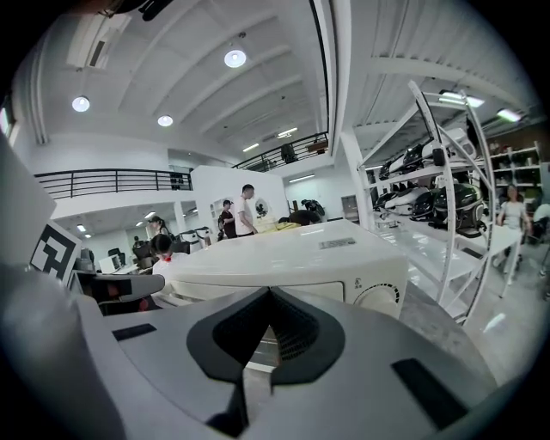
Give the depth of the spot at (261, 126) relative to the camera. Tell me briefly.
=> Roughly 4.76 metres from the viewpoint.
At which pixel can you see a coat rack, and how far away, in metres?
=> I can't see the coat rack here.
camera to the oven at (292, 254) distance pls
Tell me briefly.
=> 0.17 metres or so.
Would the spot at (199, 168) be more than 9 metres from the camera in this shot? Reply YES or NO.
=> NO
